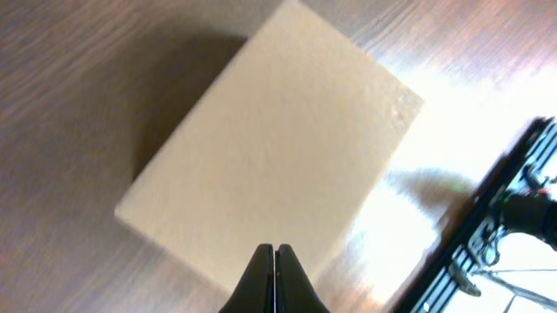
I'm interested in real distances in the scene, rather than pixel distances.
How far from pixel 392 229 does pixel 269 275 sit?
378 mm

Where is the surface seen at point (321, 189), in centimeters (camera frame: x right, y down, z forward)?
(2.9, 2.2, 19.4)

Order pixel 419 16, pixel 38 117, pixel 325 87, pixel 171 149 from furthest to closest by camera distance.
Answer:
pixel 419 16, pixel 38 117, pixel 325 87, pixel 171 149

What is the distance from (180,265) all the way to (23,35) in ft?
0.806

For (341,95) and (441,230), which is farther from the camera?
(441,230)

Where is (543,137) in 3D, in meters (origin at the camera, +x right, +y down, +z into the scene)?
(0.460, -0.034, 0.487)

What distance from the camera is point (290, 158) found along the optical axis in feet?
0.630

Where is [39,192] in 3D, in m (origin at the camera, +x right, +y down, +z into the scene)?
(-0.207, 0.030, 0.241)

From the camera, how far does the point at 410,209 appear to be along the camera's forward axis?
0.413 meters

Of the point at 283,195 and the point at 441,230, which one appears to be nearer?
the point at 283,195

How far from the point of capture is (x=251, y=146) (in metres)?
0.189

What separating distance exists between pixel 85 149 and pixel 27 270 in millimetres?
115

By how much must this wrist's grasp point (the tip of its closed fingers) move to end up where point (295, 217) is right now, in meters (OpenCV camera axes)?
(0.012, 0.007, 0.094)

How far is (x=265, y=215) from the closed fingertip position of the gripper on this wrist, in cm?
9.1

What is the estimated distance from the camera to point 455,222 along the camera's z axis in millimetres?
455

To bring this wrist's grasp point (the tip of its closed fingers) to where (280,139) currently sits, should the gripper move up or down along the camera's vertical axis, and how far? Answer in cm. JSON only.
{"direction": "up", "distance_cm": 4.6}

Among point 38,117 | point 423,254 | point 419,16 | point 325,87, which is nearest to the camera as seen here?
point 325,87

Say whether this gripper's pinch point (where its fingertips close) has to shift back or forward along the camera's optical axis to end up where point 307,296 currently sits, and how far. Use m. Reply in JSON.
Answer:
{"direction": "back", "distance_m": 0.035}

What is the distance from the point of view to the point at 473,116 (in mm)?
448

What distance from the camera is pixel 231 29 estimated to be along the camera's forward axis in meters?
0.291

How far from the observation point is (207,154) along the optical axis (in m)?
0.184

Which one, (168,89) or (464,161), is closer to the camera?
(168,89)

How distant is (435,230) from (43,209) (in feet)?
1.627

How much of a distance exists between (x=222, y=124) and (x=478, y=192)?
0.475 meters

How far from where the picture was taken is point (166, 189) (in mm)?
177

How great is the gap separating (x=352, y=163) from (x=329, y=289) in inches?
9.50

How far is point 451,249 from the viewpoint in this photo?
0.441m
